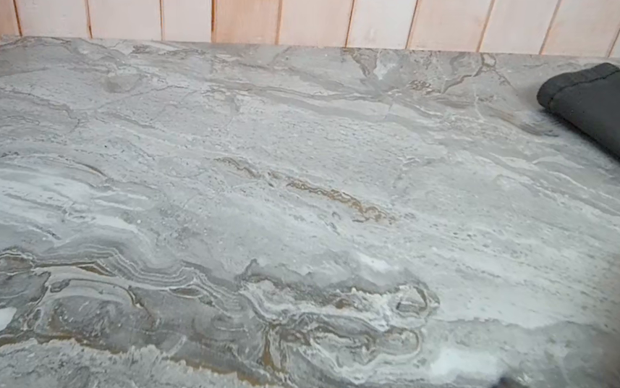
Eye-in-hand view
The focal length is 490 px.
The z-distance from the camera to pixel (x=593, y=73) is 439 millimetres.
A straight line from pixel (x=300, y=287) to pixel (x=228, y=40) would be 269 millimetres long.
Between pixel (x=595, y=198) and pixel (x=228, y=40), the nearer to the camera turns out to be pixel (x=595, y=198).
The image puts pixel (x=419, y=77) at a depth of 447 millimetres.
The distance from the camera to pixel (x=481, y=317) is 271 millimetres.
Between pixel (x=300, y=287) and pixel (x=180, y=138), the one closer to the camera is pixel (x=300, y=287).
